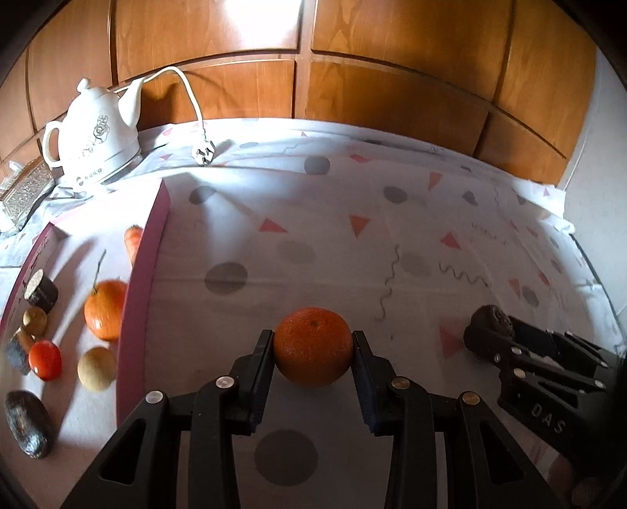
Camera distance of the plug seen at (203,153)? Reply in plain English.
The plug seen at (203,153) has a depth from the camera of 276mm.
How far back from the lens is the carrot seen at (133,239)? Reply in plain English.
The z-distance from the camera to the carrot seen at (133,239) is 151mm.
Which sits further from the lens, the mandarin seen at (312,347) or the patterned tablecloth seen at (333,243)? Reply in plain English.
Of the patterned tablecloth seen at (333,243) and the mandarin seen at (312,347), the one farther from the camera is the patterned tablecloth.
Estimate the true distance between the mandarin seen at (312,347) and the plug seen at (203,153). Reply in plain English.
A straight line from the mandarin seen at (312,347) to the plug seen at (203,153) would be 303mm long.
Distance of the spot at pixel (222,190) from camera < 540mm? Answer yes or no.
yes
